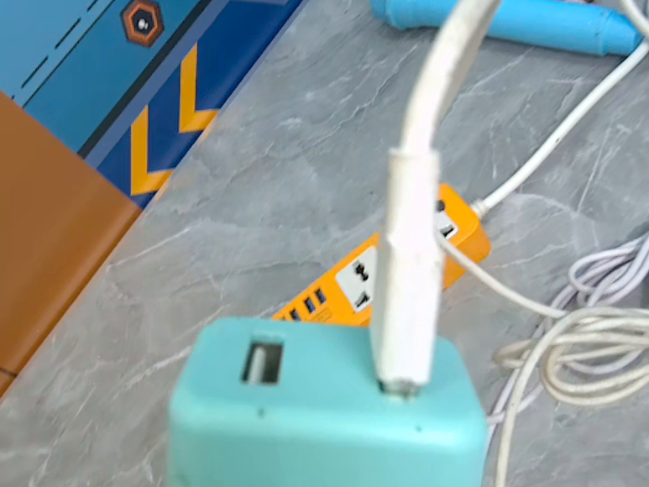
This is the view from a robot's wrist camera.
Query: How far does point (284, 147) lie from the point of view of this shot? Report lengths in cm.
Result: 52.9 centimetres
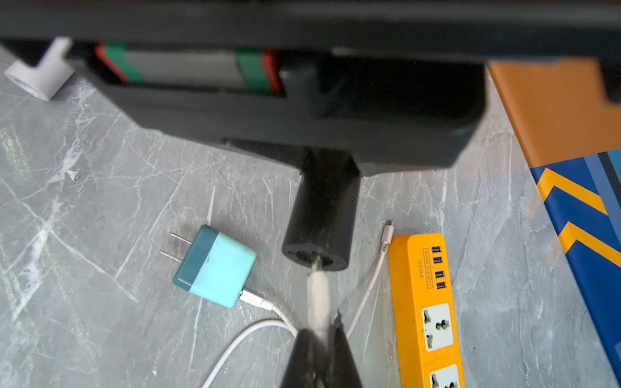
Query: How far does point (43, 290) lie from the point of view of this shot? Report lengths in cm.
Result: 19.8 centimetres
